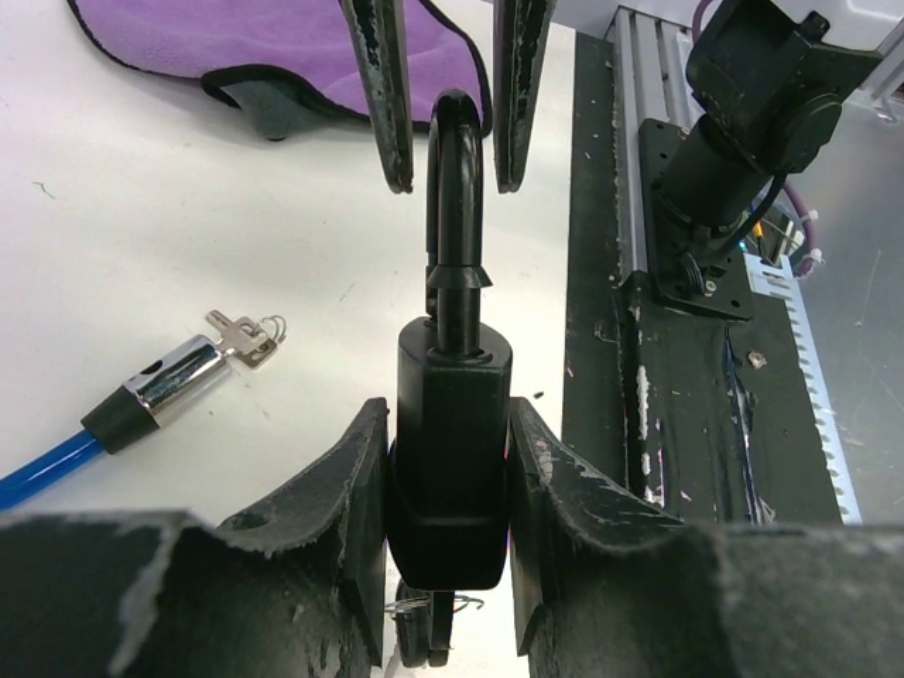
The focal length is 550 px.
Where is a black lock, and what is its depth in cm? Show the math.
Pixel: (449, 480)
Edge pixels: (445, 592), (458, 90)
Size in the image = sqrt((458 - 445)^2 + (592 - 90)^2) = 502 px
True size: about 9.9 cm
Distance = focal length * true size / size in the image = 550 * 9.9 / 502 = 10.8 cm
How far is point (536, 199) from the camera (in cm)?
39.2
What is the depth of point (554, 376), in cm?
31.2
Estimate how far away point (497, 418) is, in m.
0.107
